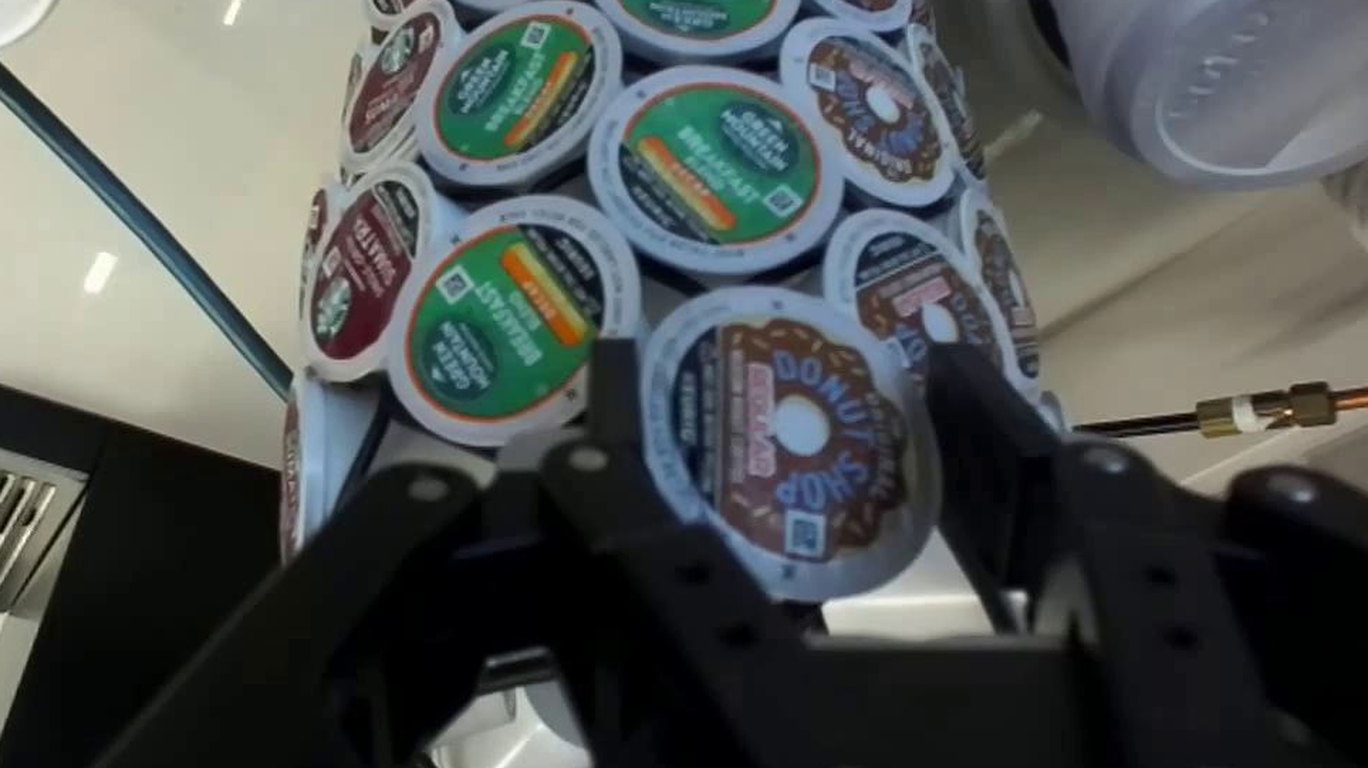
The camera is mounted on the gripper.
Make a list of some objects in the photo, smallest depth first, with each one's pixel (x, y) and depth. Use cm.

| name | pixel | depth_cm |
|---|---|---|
| white plastic cup lid | [773, 420] | 17.8 |
| white plastic cup lid | [490, 337] | 20.2 |
| white plastic cup lid | [905, 281] | 20.9 |
| white plastic cup lid | [710, 171] | 21.7 |
| white plastic cup lid | [899, 149] | 23.5 |
| white plastic cup lid | [524, 94] | 23.7 |

